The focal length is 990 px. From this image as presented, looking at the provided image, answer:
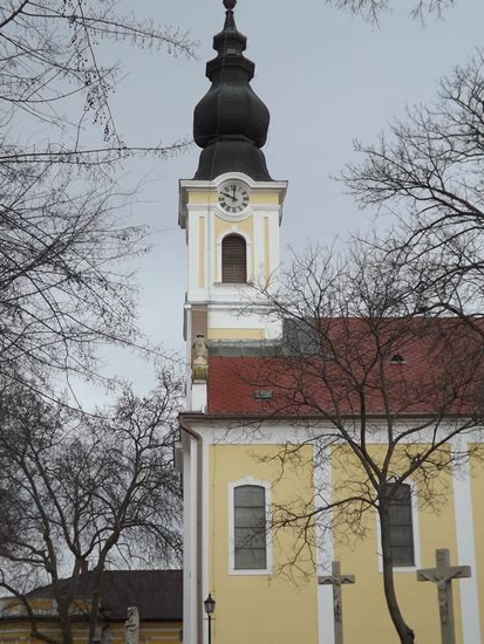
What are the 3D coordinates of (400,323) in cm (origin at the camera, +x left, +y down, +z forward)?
(-234, 3, 1468)

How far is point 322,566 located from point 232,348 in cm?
930

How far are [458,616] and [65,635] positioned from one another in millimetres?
13379

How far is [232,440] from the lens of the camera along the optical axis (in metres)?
28.0

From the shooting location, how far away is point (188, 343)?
3442cm

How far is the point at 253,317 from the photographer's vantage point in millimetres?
34473

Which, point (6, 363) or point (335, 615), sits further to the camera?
point (335, 615)

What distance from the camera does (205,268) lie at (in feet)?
113

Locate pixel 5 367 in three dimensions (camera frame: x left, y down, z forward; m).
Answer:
(1.86, 0.35, 7.77)

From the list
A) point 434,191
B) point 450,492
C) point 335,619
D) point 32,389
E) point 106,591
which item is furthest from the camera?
point 106,591

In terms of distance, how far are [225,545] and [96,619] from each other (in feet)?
39.2

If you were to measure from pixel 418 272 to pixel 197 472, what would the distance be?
16393 mm

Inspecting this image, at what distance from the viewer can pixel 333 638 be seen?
26.0m

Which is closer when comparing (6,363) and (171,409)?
(6,363)

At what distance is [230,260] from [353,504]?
1148cm

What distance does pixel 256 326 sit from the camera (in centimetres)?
3435

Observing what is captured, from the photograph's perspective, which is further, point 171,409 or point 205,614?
point 171,409

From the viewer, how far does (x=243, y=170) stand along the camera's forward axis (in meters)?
35.9

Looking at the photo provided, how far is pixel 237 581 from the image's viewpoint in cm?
2649

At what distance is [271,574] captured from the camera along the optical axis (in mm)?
26513

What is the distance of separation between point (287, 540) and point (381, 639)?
356cm

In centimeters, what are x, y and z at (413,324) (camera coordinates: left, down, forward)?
(-252, 4, 1459)

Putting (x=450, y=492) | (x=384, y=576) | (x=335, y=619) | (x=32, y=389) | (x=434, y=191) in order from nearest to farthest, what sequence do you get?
(x=32, y=389) < (x=434, y=191) < (x=384, y=576) < (x=335, y=619) < (x=450, y=492)
